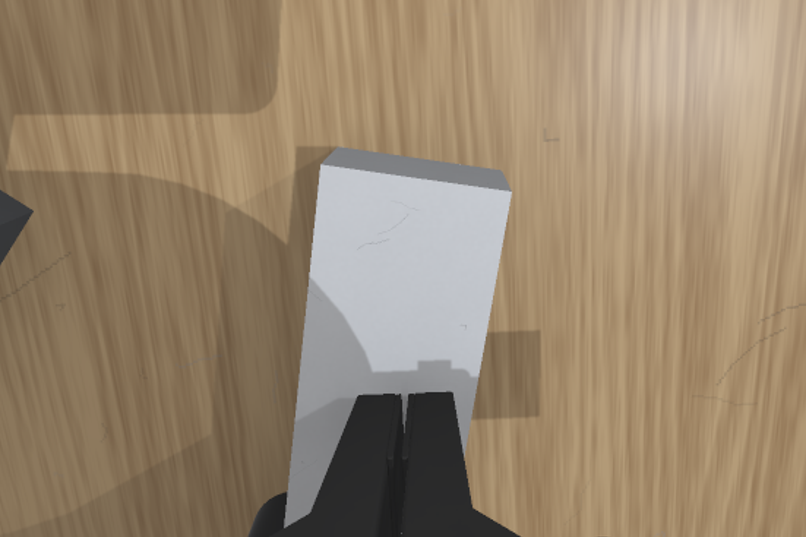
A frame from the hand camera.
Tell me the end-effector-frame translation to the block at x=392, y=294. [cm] 0.2 cm to the left; 2.2 cm up; 0.3 cm forward
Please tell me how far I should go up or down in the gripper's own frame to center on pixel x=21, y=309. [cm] 1.3 cm up
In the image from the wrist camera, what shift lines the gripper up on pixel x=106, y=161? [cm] 4.9 cm to the left; 3.9 cm up
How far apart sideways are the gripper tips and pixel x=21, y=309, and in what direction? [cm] 6.7 cm to the left
